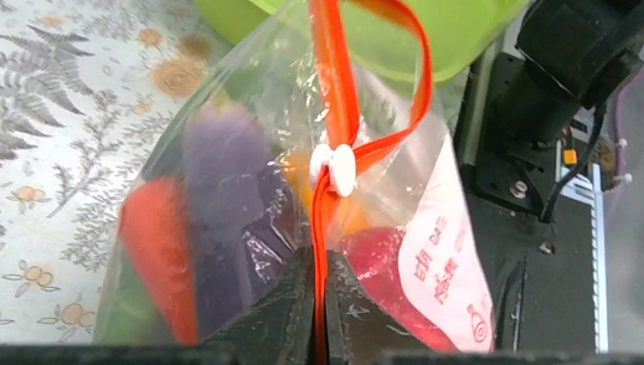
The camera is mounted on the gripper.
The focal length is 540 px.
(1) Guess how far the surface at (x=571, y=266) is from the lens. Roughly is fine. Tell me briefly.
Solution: 41 centimeters.
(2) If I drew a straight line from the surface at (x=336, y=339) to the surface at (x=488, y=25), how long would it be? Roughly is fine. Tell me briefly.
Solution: I get 57 centimeters.
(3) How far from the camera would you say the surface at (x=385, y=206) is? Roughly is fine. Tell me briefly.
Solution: Around 18 centimeters.
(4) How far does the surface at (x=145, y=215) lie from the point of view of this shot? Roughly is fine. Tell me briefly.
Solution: 19 centimeters, roughly.
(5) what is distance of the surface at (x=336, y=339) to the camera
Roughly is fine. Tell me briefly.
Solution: Close to 8 centimeters.
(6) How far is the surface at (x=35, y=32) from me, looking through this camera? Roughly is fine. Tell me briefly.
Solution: That's 44 centimeters.
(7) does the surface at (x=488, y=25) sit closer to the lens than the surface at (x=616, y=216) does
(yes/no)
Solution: No.
